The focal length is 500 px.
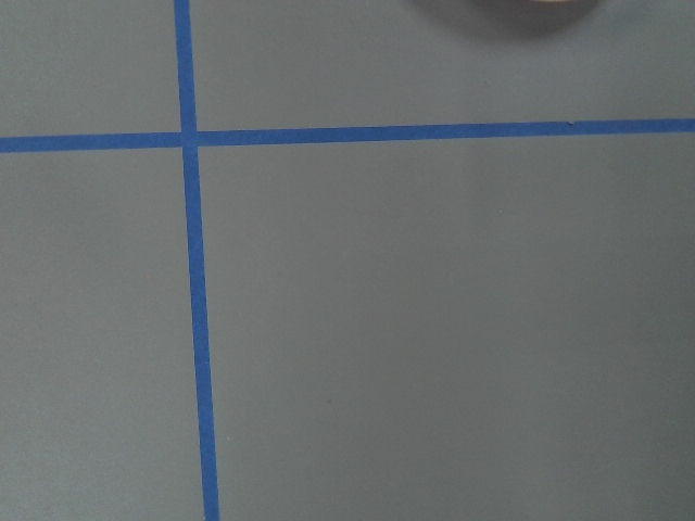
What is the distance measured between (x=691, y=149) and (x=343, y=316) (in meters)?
0.29

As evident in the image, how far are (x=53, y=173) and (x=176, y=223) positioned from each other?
8.5cm

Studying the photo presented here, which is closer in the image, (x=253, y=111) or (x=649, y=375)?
(x=253, y=111)

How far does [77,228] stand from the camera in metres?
0.33

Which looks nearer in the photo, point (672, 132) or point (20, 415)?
point (20, 415)

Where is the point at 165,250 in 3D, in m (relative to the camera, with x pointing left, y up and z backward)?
(0.122, 0.008, -0.339)

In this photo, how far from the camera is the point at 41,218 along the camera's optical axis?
331 millimetres

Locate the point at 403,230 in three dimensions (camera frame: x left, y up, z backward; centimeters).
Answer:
(-3.9, 2.3, -35.5)

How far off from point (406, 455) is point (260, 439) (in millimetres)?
104

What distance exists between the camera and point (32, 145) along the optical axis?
1.077 feet

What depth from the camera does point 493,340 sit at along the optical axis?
36.4cm

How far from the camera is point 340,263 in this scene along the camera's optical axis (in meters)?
0.35

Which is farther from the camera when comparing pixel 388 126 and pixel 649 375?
pixel 649 375

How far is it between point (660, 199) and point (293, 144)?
0.896ft

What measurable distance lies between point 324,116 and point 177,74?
101 millimetres

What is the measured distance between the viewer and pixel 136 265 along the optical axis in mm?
338

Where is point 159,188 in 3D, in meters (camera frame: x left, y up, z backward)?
(0.126, 0.050, -0.338)

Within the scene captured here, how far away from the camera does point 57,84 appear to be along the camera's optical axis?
12.96 inches

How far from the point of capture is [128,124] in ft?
1.10

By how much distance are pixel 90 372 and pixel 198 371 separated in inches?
2.77

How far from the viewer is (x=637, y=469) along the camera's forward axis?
378 mm
